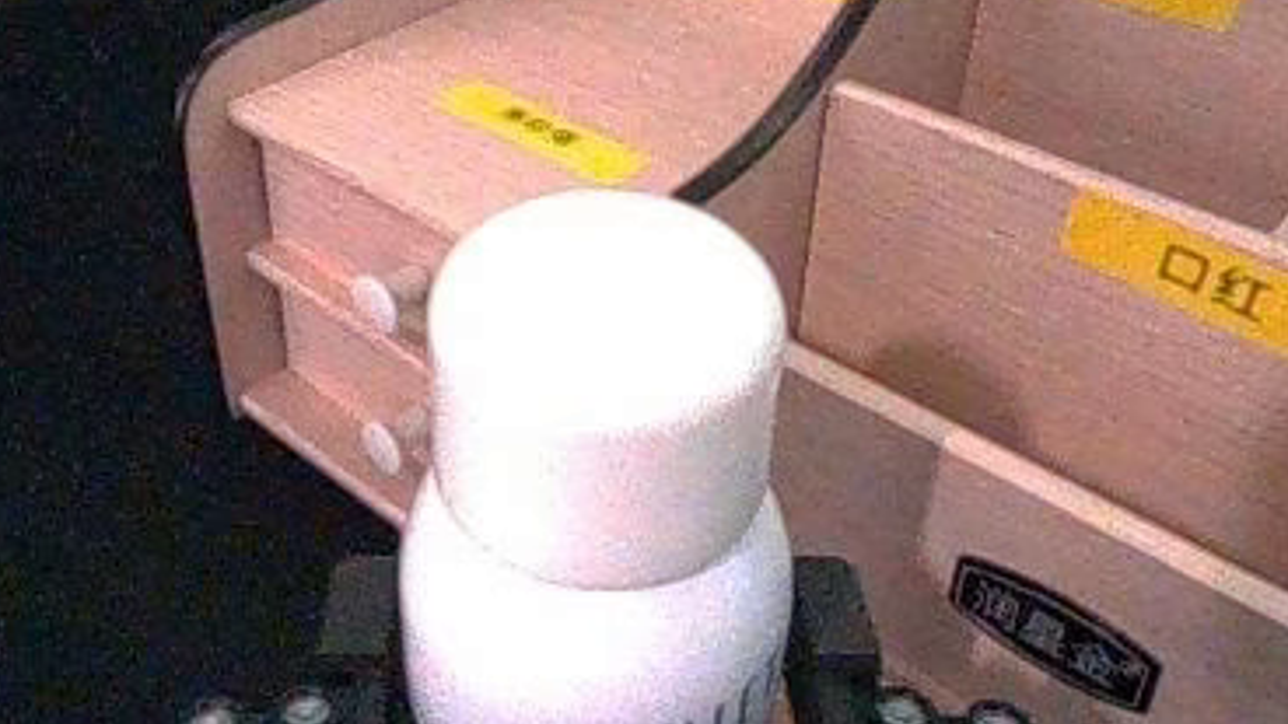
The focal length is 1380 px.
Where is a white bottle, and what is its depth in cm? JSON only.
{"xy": [596, 540], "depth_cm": 12.3}
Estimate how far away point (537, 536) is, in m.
0.124
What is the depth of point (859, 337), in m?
0.273
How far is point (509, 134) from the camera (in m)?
0.283
